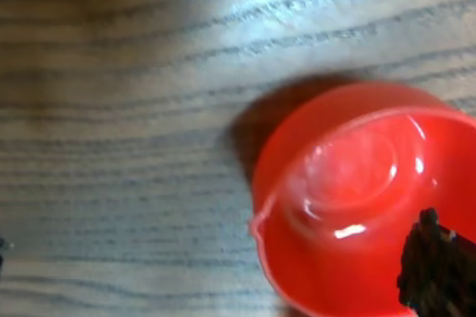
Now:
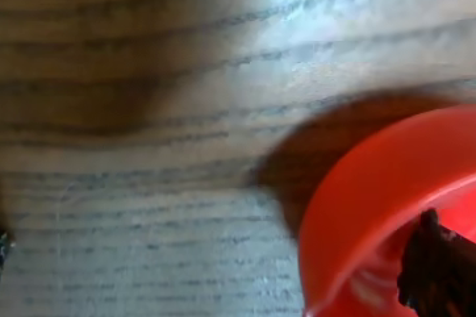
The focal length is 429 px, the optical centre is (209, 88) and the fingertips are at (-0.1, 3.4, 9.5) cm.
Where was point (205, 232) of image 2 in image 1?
[184, 186]
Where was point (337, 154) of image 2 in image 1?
[279, 122]
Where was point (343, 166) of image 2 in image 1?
[281, 127]
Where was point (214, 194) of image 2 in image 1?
[191, 156]
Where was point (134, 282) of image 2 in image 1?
[130, 227]
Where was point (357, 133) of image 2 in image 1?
[296, 108]
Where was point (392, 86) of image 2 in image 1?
[321, 72]
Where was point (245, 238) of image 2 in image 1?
[215, 191]
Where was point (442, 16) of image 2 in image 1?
[354, 20]
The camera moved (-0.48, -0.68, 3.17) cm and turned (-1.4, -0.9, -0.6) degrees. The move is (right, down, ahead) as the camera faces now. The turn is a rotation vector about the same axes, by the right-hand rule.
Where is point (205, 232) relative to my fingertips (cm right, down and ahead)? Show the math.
Same point in image 1: (184, 186)
Lens distortion: small
Corrected for the turn = (184, 186) rotated by (1.4, 0.9, 0.6) degrees = (190, 175)
Shift in y = 175 − 232 = -57 px
Pixels from centre = 175 − 88 = 87 px
Depth = (focal length × move down − pixels from centre × move ahead) ÷ shift = (429 × (-0.68) − 87 × 3.17) ÷ (-57) = (-291.72 − 275.79) ÷ (-57) = -567.51 ÷ (-57) = 10.0 cm
Right of the camera = (x − centre x) × depth ÷ focal length = (205 − 209) × 10.0 ÷ 429 = -0.1 cm
Down from the camera = (y − centre y) × depth ÷ focal length = (232 − 88) × 10.0 ÷ 429 = 3.4 cm
From the fingertips = (right, down, depth) − fingertips = (-0.1, 3.4, 10.0) − (-0.1, 3.4, 9.5) = (0.0, 0.0, 0.5) cm
Is that point where the fingertips would close? yes
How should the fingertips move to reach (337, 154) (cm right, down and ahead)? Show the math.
Same point in image 1: (279, 122)
Lens distortion: small
Corrected for the turn = (279, 122) rotated by (1.4, 0.9, 0.6) degrees = (286, 112)
Shift in x = 286 − 337 = -51 px
Pixels from centre = 286 − 209 = 77 px
Depth = (focal length × move right − pixels from centre × move ahead) ÷ shift = (429 × (-0.48) − 77 × 3.17) ÷ (-51) = (-205.92 − 244.09) ÷ (-51) = -450.01 ÷ (-51) = 8.8 cm
Right of the camera = (x − centre x) × depth ÷ focal length = (337 − 209) × 8.8 ÷ 429 = 2.6 cm
Down from the camera = (y − centre y) × depth ÷ focal length = (154 − 88) × 8.8 ÷ 429 = 1.4 cm
From the fingertips = (right, down, depth) − fingertips = (2.6, 1.4, 8.8) − (-0.1, 3.4, 9.5) = (2.7, -2.0, -0.7) cm
Is that point where the fingertips would close? no
